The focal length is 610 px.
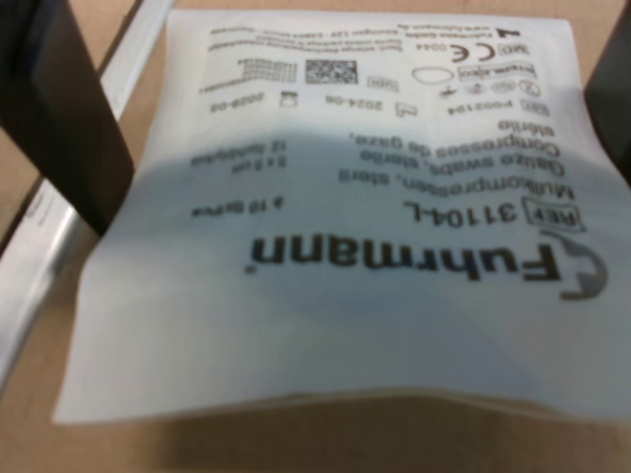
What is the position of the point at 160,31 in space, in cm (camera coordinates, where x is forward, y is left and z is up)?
(14.8, 3.8, 4.9)

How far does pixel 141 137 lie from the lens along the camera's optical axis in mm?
128

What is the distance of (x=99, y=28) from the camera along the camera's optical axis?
0.481 feet

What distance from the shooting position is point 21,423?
9.1 cm

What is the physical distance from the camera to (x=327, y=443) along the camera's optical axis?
91 mm

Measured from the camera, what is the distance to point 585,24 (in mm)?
156

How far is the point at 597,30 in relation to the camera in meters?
0.155

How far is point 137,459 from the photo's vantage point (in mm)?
90

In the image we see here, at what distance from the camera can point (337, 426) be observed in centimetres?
9.4

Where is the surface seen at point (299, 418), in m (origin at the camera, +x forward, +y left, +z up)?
(0.094, 0.003, -0.028)

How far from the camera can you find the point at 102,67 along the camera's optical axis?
0.453ft

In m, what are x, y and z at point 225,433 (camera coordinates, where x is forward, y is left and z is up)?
(0.091, 0.014, -0.030)
